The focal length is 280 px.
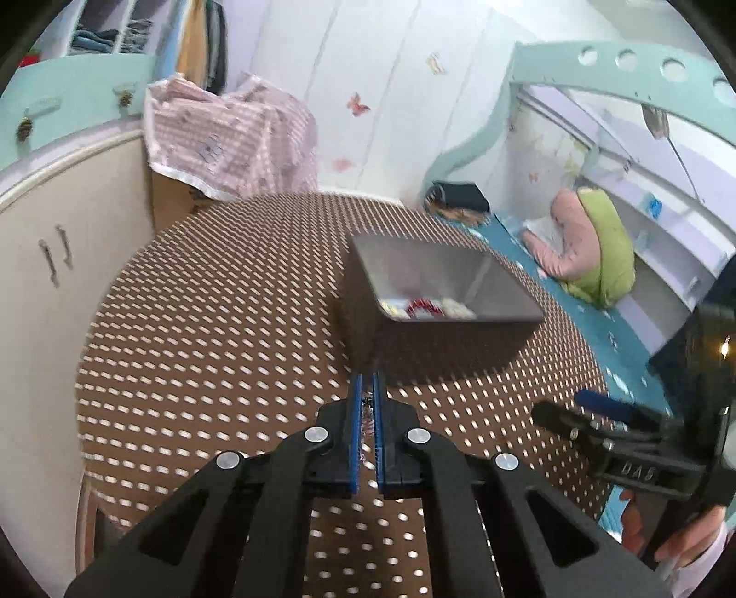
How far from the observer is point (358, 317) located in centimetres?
18.1

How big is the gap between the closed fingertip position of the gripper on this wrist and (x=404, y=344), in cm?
4.0

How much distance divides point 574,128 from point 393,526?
2.274 m

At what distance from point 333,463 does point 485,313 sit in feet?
0.770

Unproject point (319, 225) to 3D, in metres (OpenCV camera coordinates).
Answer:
(-0.066, -0.110, 0.363)

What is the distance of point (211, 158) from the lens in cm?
68.1

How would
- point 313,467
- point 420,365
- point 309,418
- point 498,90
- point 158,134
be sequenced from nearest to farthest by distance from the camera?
1. point 313,467
2. point 309,418
3. point 420,365
4. point 158,134
5. point 498,90

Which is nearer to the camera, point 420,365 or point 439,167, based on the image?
point 420,365

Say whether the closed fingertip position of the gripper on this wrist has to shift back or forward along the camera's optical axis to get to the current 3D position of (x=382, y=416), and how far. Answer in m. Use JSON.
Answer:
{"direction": "back", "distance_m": 0.041}

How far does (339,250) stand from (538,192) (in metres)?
1.939

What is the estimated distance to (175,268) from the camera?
0.228 metres

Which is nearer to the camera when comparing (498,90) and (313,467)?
(313,467)

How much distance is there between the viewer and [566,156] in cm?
144.3

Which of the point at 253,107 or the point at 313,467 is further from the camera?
the point at 253,107

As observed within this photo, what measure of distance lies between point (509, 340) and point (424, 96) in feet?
5.231

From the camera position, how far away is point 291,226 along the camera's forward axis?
0.343 metres

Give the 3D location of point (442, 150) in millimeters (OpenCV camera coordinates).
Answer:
(435, -932, 1459)

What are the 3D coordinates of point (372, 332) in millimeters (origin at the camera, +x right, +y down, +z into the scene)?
(2, 13, 158)

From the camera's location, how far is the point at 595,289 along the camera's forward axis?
1143 millimetres

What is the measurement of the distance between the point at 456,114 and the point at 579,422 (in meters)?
1.715

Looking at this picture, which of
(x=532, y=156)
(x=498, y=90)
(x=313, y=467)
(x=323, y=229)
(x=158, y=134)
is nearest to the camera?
(x=313, y=467)

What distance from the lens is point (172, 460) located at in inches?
4.42

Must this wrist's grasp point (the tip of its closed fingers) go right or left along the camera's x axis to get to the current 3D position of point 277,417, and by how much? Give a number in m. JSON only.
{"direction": "left", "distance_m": 0.055}

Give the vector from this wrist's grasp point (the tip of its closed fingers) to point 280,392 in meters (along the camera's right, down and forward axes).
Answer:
(-0.056, 0.019, 0.039)

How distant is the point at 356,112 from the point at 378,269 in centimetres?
146.3

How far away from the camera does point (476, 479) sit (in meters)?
0.064

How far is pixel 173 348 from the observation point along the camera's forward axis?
0.166 meters
